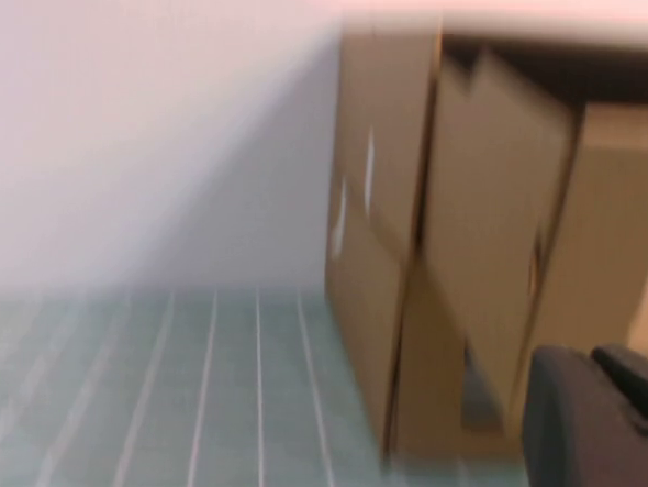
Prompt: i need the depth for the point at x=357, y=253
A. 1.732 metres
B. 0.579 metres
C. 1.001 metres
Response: B

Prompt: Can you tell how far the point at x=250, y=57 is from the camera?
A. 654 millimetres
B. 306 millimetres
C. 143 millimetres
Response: A

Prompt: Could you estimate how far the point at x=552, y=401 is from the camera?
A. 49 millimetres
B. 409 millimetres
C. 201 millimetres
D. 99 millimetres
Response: D

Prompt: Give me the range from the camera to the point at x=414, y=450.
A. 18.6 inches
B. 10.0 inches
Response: A

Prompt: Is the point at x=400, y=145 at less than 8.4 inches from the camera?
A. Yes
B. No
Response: B

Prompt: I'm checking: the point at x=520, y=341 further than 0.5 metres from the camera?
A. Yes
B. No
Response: B

